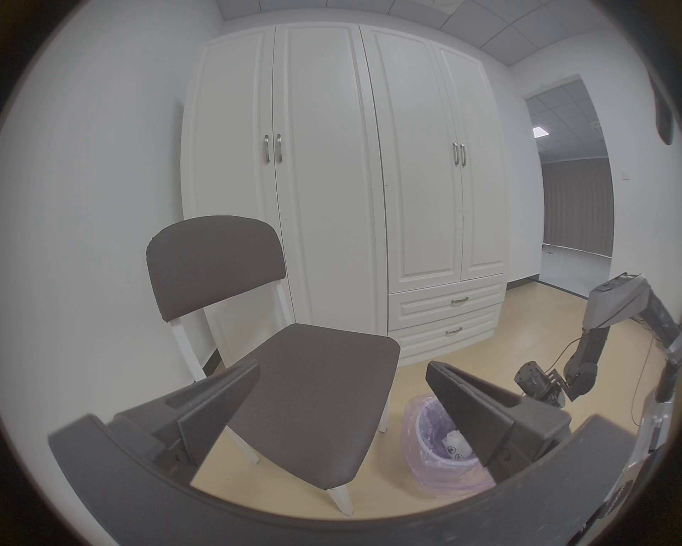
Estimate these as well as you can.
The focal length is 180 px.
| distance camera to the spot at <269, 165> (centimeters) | 58 |
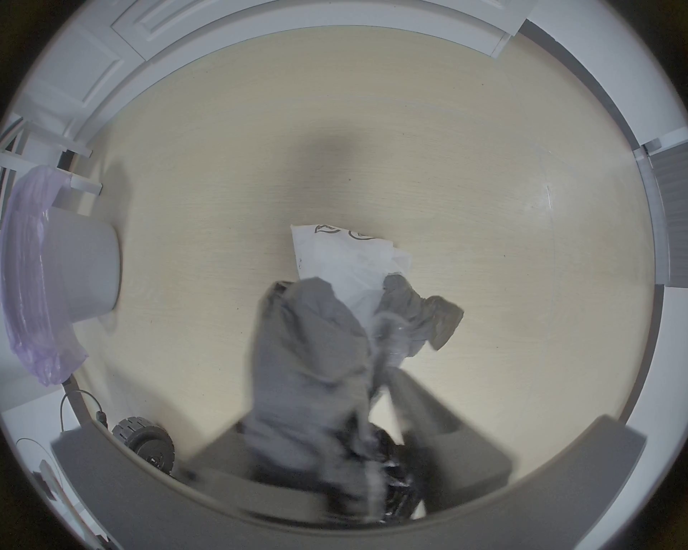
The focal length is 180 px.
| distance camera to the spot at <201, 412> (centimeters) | 20 |
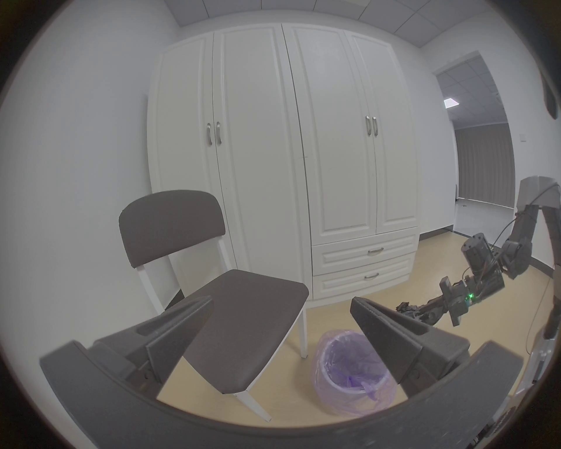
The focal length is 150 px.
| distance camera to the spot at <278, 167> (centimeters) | 67 |
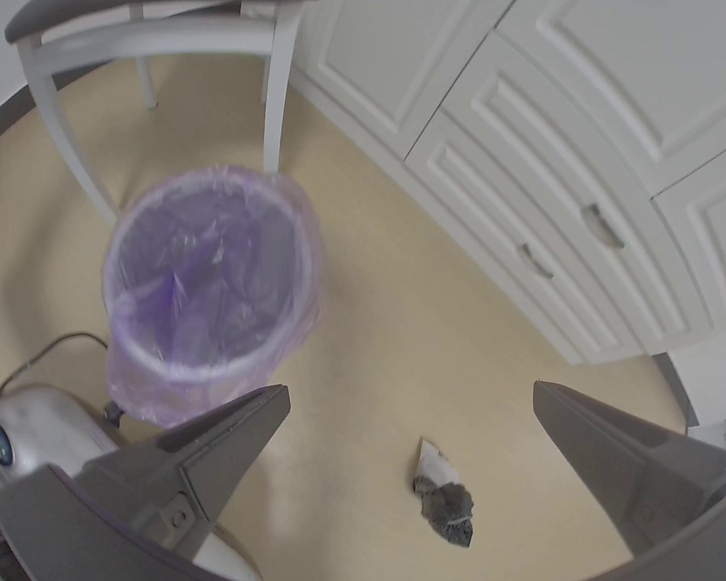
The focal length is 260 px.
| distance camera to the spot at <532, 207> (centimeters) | 45 |
